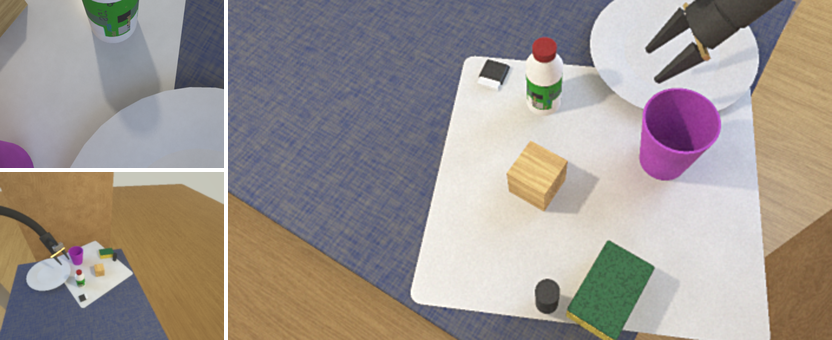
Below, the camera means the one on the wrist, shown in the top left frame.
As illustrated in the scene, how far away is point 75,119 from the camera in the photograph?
0.692ft

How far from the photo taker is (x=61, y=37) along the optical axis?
9.09 inches

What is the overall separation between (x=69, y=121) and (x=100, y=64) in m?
0.063

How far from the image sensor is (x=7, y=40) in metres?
0.234

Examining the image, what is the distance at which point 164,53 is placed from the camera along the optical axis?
0.220m

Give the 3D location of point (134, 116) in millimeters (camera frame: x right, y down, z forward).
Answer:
(20, 29, 194)

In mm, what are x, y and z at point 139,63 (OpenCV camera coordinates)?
(27, -20, 219)

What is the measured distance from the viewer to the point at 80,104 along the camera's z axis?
0.214 metres

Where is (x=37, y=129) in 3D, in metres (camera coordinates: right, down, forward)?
(-0.071, 0.044, 0.211)

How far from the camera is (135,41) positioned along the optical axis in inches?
8.85

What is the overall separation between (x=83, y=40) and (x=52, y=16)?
0.045 m

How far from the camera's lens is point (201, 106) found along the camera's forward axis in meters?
0.193

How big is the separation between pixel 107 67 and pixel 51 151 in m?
0.096

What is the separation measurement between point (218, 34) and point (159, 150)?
0.128 metres

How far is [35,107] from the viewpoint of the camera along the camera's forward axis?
21.6cm

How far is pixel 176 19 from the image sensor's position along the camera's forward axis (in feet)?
0.745
